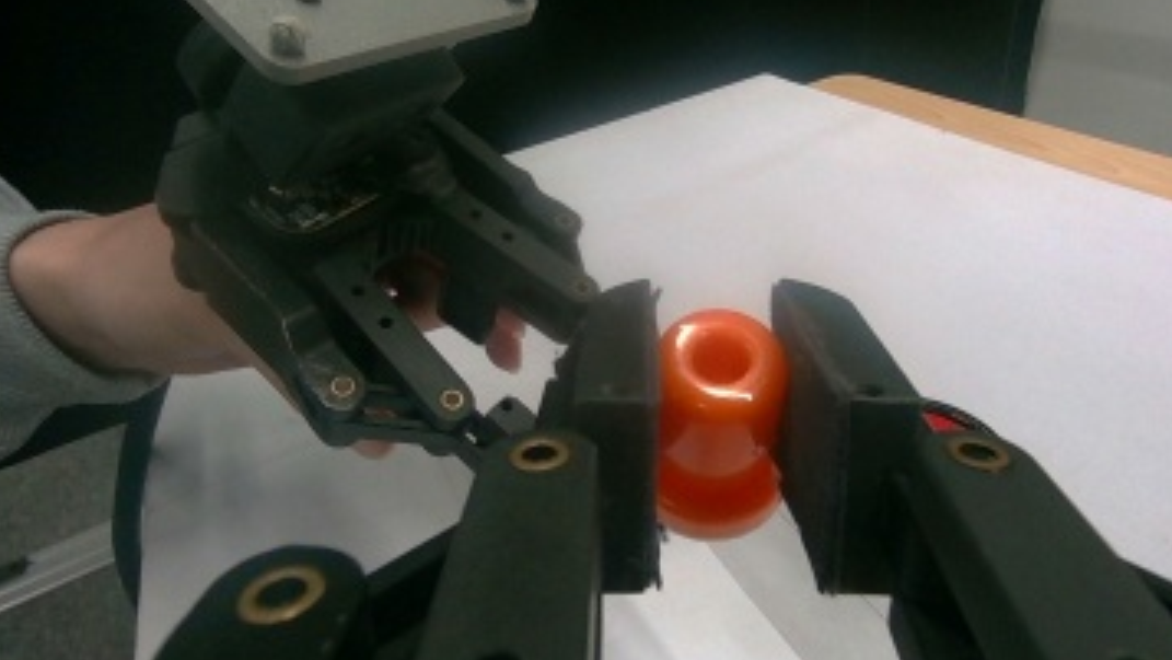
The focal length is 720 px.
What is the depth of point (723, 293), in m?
0.357
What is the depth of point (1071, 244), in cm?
35.7
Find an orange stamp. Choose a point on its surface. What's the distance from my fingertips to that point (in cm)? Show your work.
Where the fingertips would meet: pixel (708, 343), depth ~ 11.2 cm
Orange stamp: pixel (717, 418), depth ~ 9.2 cm
Forward = object depth - fingertip depth = 9.2 - 11.2 = -2.0 cm
Right of the fingertips ~ 0.0 cm
Down from the fingertips ~ 0.8 cm
Straight-line distance = sqrt(forward**2 + right**2 + down**2) = sqrt((-2.0)**2 + 0.0**2 + 0.8**2) = 2.2 cm
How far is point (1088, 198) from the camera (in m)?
0.394
